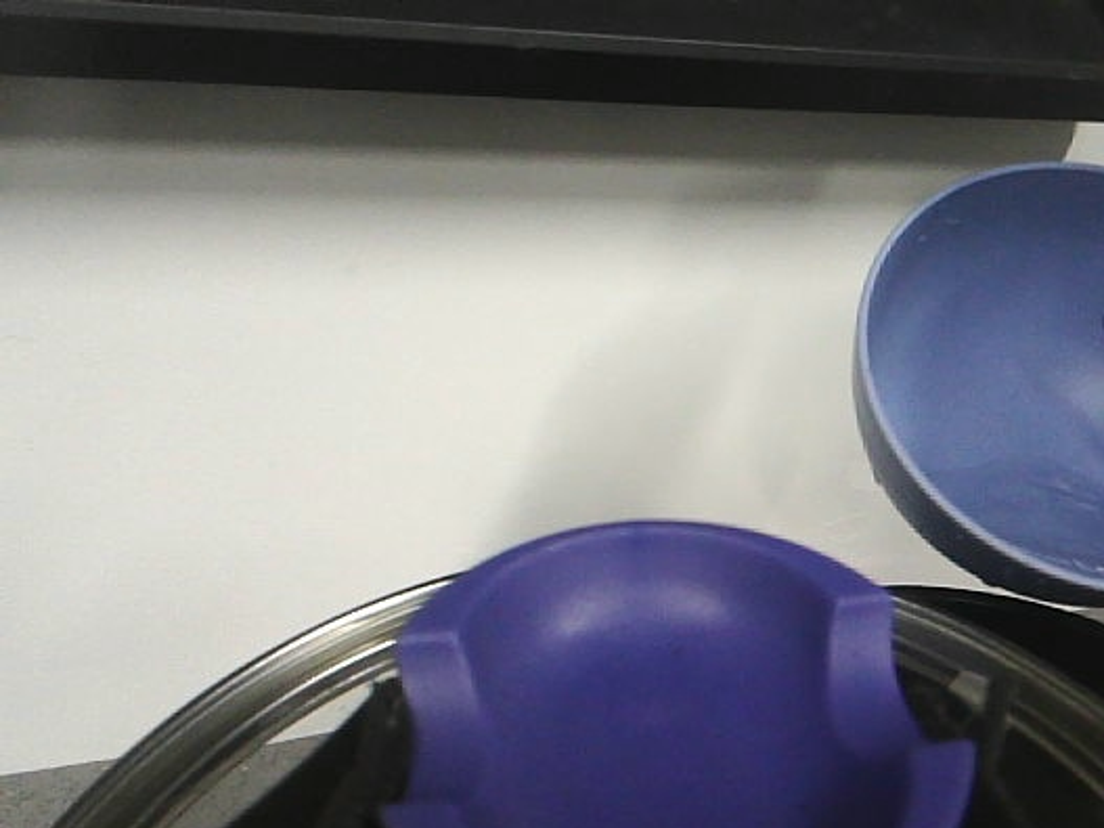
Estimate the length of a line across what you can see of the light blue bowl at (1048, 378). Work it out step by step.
True span ~ 13.6 cm
Opposite edges: (1096, 166), (1096, 604)
Apparent span = 604 - 166 = 438 px
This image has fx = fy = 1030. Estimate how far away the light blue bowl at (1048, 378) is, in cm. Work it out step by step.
Distance from the camera = focal length * true span / apparent span = 1030 * 13.6 / 438 = 32.0 cm
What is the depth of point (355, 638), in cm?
17.2
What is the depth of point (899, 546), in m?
0.591
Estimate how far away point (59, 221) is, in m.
0.406
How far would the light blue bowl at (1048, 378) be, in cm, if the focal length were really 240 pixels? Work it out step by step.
Distance from the camera = focal length * true span / apparent span = 240 * 13.6 / 438 = 7.5 cm
